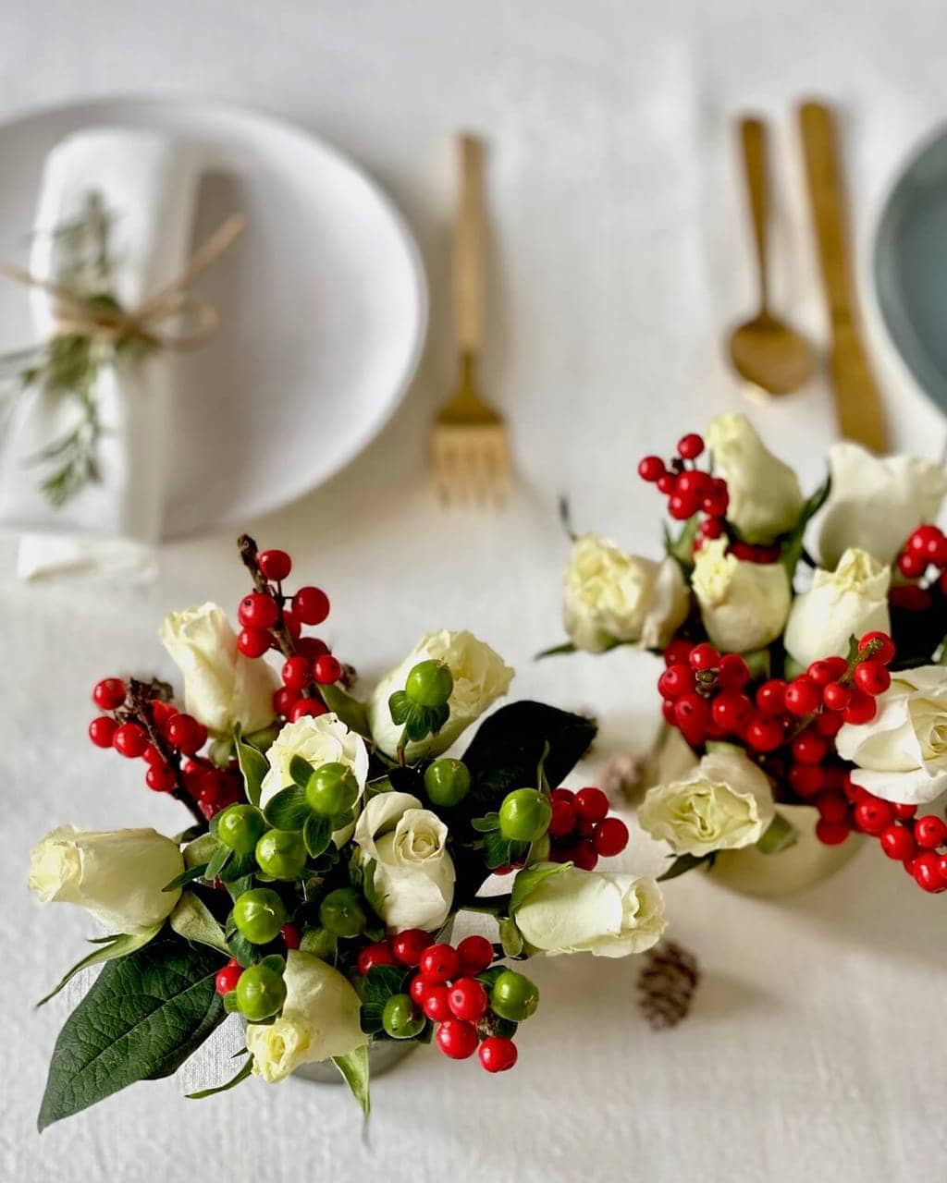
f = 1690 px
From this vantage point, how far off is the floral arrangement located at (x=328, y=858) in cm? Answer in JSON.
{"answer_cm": 51.0}
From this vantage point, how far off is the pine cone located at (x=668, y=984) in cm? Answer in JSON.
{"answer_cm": 64.3}
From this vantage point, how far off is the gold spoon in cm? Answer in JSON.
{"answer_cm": 78.0}
